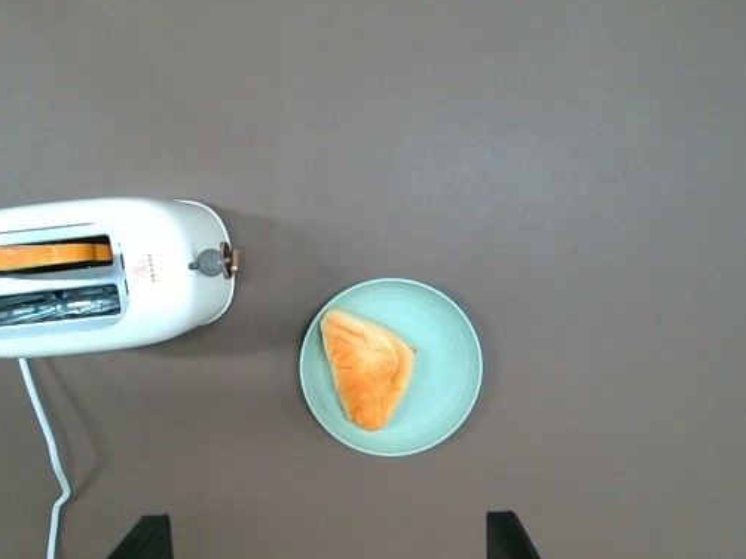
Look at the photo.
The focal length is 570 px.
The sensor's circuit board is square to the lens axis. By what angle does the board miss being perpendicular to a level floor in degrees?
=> 86
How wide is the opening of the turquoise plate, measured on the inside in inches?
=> 7.3
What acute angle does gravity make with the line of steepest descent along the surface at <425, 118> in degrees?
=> 90
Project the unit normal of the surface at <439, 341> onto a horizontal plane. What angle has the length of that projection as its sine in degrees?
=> 4
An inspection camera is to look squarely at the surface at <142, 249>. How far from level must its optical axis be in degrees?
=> 85
